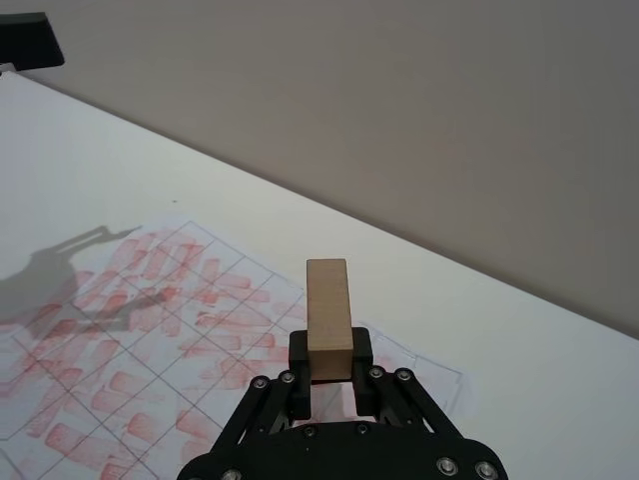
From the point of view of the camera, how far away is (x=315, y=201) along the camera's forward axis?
1.363ft

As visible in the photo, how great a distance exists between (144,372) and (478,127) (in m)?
0.287

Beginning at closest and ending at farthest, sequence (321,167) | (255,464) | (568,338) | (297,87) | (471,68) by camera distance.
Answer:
(255,464) < (471,68) < (568,338) < (297,87) < (321,167)

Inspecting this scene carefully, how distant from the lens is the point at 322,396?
255 millimetres

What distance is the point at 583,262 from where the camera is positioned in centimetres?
29.8

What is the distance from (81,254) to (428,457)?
0.322 metres

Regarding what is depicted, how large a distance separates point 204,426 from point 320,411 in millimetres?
71

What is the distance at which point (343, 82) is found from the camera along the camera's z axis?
325mm

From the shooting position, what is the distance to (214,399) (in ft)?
0.807

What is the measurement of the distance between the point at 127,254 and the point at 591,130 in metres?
0.354

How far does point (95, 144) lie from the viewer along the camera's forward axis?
1.474 ft

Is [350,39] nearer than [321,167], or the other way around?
[350,39]

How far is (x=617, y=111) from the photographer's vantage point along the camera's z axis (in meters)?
0.235

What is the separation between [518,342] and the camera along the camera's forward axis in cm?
29.2

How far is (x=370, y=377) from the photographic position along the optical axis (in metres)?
0.148

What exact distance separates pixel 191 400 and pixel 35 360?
10.8 centimetres

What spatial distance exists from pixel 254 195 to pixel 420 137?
0.571 ft

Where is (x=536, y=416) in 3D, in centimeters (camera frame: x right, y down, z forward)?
(14.3, 11.5, 25.5)

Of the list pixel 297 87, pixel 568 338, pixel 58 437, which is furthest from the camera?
pixel 297 87

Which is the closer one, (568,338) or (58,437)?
(58,437)

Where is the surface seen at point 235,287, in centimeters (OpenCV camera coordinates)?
(-6.6, 3.8, 31.4)

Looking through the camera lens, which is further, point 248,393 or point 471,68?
point 471,68

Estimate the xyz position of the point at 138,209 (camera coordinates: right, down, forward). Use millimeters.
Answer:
(-171, -29, 372)
